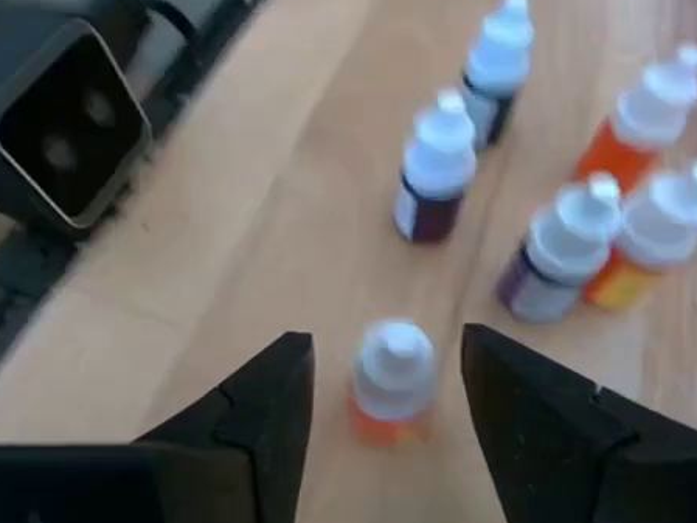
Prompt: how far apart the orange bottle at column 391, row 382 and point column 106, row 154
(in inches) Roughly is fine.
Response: ~4 inches.

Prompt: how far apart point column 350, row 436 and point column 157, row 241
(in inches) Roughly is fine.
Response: ~3 inches.

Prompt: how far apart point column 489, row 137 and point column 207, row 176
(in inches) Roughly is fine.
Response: ~4 inches.

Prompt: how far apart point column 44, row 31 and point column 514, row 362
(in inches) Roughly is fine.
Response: ~5 inches.

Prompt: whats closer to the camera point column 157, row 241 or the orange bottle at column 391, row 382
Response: The orange bottle at column 391, row 382.

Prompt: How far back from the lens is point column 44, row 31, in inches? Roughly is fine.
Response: ~5 inches.

